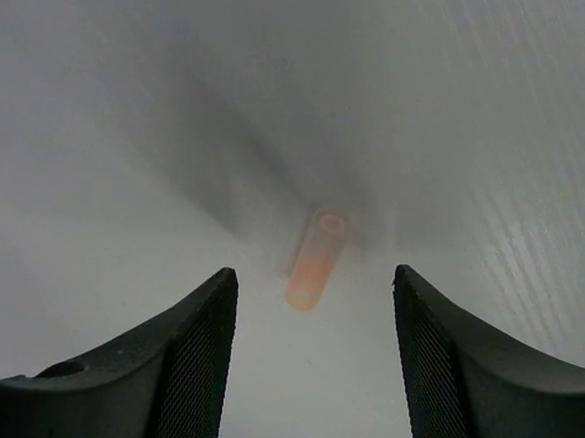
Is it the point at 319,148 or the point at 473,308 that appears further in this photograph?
the point at 473,308

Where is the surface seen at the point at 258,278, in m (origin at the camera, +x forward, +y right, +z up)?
(0.180, -0.012, -0.022)

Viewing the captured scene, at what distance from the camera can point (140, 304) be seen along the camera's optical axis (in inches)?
7.85

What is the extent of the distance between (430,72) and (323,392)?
0.548ft

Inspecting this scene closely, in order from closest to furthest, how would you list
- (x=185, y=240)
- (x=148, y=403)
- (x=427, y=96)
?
(x=148, y=403) < (x=427, y=96) < (x=185, y=240)

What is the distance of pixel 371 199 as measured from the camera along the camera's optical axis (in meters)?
0.148

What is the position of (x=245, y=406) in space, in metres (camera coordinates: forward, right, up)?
(0.251, -0.024, -0.096)

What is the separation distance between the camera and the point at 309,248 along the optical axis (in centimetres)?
16.6

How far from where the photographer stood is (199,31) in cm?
11.9

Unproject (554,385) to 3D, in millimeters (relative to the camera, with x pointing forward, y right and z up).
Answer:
(60, 33, -21)

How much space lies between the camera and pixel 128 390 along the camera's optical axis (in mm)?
67

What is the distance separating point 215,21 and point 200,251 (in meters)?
0.083

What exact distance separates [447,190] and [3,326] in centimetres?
20.2

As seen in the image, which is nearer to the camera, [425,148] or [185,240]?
[425,148]

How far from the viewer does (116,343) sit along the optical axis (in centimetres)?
9.2

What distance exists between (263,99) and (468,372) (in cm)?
8.6

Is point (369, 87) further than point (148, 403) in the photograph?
Yes

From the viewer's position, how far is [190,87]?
0.425ft

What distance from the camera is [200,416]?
10.4 cm

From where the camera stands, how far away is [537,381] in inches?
2.45

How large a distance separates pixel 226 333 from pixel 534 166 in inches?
3.80

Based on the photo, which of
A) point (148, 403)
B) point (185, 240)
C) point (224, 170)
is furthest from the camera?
point (185, 240)

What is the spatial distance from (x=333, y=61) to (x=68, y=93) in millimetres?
73
